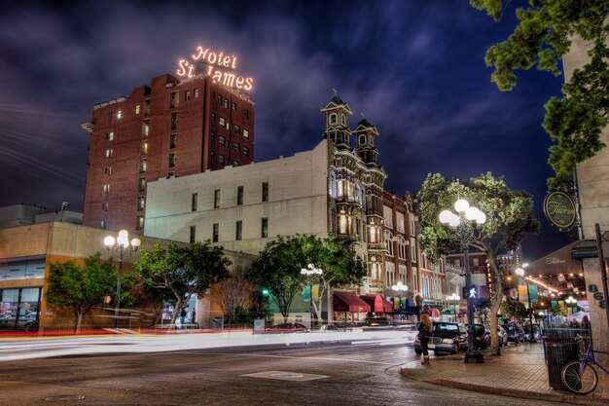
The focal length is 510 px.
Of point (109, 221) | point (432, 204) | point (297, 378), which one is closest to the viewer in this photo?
point (297, 378)

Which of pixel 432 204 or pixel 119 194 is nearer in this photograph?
pixel 432 204

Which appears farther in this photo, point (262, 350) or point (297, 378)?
point (262, 350)

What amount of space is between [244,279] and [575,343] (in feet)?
140

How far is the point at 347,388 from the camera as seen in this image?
1193cm

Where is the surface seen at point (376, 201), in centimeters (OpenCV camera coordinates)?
(962, -26, 6731)

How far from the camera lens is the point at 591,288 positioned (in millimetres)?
17969

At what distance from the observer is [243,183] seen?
202 feet

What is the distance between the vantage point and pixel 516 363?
1812cm

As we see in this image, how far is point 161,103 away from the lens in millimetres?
75562

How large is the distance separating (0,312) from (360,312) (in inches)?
1394

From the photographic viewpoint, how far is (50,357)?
65.1 ft

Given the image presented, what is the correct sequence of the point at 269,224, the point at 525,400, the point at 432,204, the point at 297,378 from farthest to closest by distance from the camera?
the point at 269,224
the point at 432,204
the point at 297,378
the point at 525,400

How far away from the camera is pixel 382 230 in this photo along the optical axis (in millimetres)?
68125

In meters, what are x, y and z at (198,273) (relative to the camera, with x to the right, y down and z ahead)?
(-8.65, 5.74, 41.53)

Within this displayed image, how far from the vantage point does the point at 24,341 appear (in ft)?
81.1

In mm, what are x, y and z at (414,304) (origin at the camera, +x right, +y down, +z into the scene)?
(16202, 14846, 74375)

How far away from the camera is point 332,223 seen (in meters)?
56.8

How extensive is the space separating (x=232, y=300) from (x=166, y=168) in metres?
30.2

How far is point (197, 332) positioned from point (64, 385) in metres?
24.3

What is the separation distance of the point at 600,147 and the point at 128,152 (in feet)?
237

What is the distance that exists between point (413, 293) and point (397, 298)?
6.25 meters

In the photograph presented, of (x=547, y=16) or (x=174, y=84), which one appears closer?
(x=547, y=16)
